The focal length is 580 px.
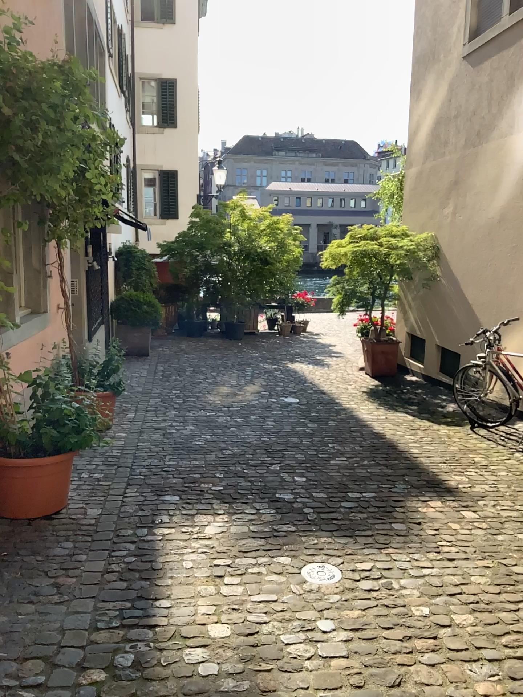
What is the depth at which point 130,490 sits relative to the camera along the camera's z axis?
3.74 metres

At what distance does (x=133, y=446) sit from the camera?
184 inches

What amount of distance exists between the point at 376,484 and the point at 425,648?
6.02ft

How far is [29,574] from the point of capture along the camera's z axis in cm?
267

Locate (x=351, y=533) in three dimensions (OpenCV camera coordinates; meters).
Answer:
(0.49, 1.03, 3.20)

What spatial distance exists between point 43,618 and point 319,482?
6.97ft

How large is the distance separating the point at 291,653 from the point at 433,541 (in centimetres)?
128

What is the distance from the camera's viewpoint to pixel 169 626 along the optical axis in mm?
2281

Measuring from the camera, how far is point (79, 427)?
11.4 ft

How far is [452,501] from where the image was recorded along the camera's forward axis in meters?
3.77

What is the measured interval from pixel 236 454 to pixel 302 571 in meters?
1.89

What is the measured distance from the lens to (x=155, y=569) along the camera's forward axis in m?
2.73

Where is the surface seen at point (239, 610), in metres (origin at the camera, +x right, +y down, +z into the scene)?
(-0.09, 1.09, 2.41)

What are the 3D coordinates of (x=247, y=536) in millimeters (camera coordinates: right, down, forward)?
(-79, 1014, 3115)

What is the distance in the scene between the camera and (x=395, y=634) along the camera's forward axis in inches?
90.2

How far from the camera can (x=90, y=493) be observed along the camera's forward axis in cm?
368
